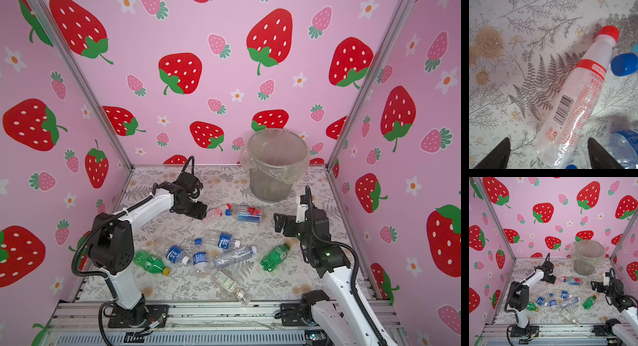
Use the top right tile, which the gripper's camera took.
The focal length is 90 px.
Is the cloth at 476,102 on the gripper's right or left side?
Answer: left
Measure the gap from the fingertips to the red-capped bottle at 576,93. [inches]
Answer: 2.4in
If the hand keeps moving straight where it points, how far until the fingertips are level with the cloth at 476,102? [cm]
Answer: 7.3cm
